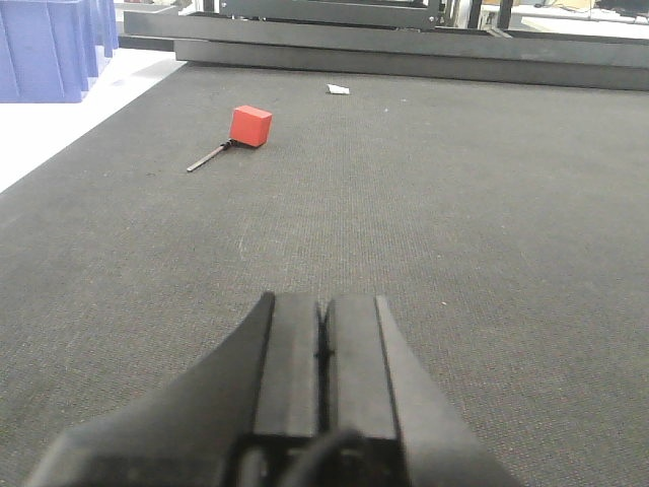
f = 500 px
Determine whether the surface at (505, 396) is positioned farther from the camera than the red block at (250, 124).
Nope.
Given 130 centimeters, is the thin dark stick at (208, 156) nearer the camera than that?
Yep.
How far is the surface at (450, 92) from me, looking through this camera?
89.0 centimeters or so.
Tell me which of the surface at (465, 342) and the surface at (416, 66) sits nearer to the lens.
The closer one is the surface at (465, 342).
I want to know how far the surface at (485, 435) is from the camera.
Its depth is about 25.0 centimeters.
